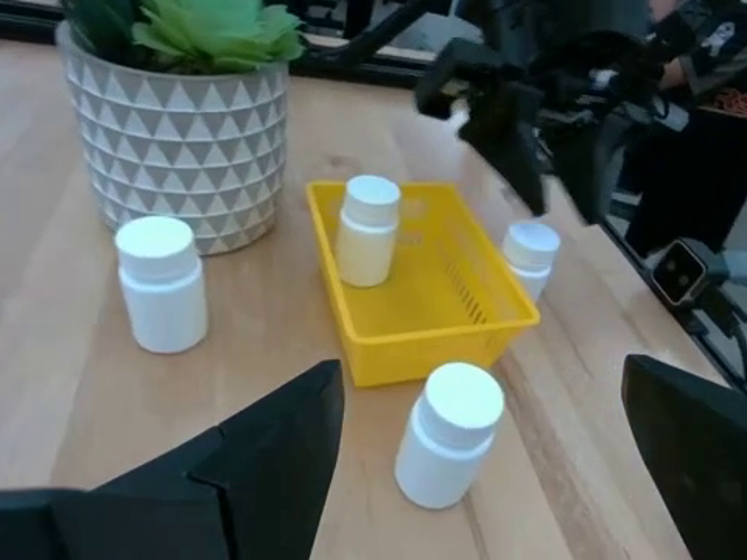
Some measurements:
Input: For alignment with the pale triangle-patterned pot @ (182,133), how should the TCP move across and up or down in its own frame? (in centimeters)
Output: The alignment correction needed for the pale triangle-patterned pot @ (182,133) in the tool frame is 15.8 cm to the left and 3.9 cm up.
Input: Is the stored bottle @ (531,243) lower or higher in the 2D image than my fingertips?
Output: In the 2D image, the stored bottle @ (531,243) appears higher than the fingertips.
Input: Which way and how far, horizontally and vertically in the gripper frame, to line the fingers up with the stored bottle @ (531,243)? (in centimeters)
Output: In the gripper's frame, pointing the fingers straight at the stored bottle @ (531,243) calls for a shift of 5.3 cm to the right and 3.1 cm down.
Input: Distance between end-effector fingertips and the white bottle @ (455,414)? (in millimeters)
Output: Right now, the white bottle @ (455,414) is 112 mm from the gripper tips.
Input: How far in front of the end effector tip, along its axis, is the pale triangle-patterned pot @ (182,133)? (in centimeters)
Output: Ignoring sideways offset, the pale triangle-patterned pot @ (182,133) is ahead of the fingertips along the tool axis by 20.9 cm.
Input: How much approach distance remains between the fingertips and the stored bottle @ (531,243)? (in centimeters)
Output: Depth-wise, along the approach, the stored bottle @ (531,243) lies in front of the fingers by 22.2 cm.
